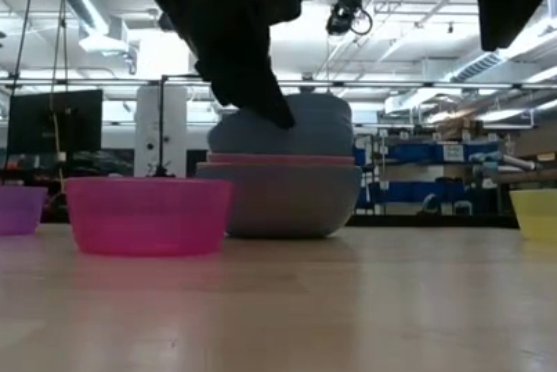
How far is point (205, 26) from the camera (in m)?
0.315
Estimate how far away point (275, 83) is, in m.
0.373
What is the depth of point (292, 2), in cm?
40.0
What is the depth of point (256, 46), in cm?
36.7
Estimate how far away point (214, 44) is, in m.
0.368
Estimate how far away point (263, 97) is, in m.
0.373
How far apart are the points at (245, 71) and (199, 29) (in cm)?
7.3
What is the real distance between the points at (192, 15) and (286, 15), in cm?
13.9
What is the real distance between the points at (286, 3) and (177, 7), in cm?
9.7
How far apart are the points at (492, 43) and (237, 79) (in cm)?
25.6
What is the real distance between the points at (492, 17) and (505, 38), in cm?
4.8
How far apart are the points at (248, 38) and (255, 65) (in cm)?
2.6
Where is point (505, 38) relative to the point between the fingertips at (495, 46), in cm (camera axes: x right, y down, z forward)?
1.3, -0.9, 0.5
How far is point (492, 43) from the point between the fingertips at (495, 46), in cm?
2.2
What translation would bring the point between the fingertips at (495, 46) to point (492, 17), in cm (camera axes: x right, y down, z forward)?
-2.0, -2.0, -2.9
